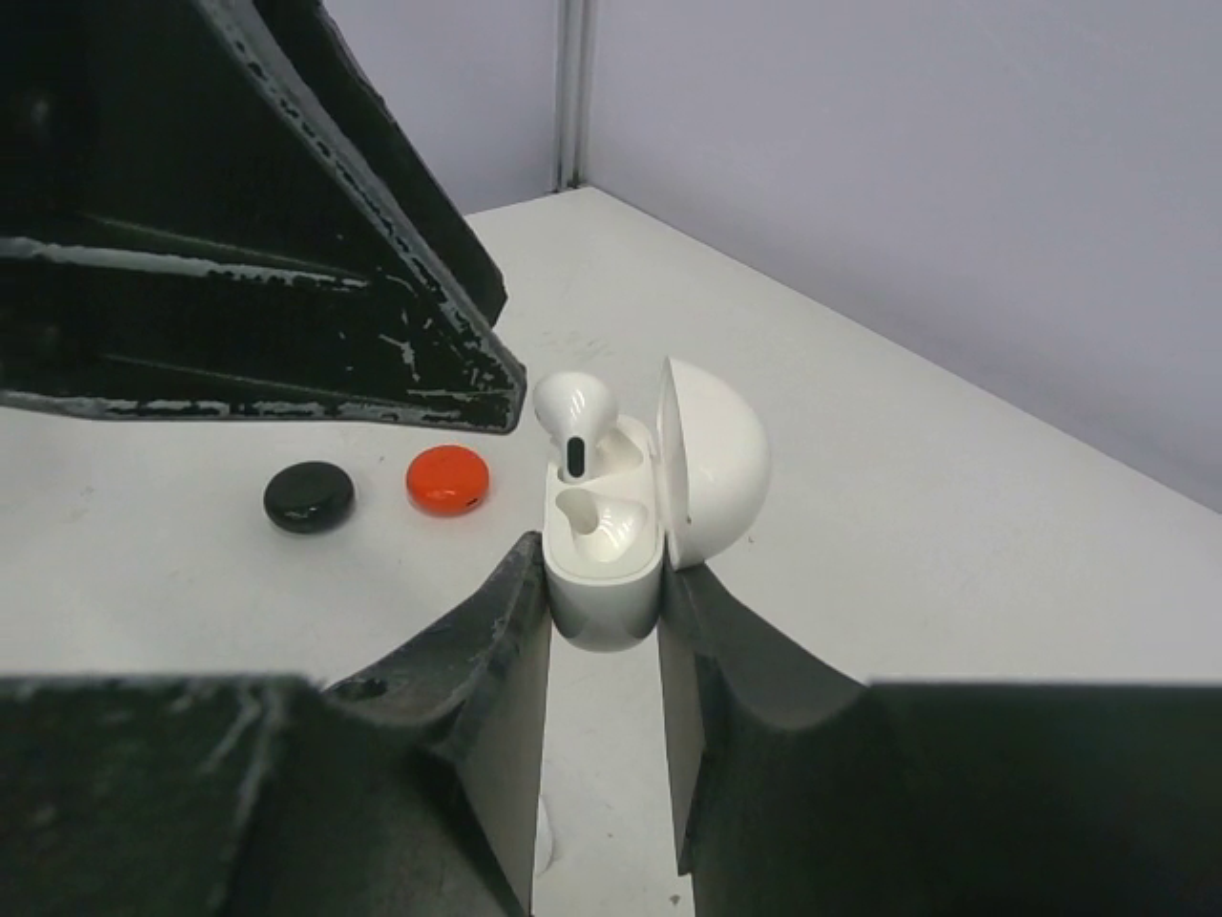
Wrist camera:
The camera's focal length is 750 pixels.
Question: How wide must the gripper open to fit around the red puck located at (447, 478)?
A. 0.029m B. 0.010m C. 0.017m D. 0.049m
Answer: D. 0.049m

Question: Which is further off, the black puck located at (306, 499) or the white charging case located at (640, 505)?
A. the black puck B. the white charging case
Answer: A. the black puck

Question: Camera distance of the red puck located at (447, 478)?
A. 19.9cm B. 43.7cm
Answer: B. 43.7cm

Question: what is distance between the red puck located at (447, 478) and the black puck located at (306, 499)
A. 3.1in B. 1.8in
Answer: A. 3.1in

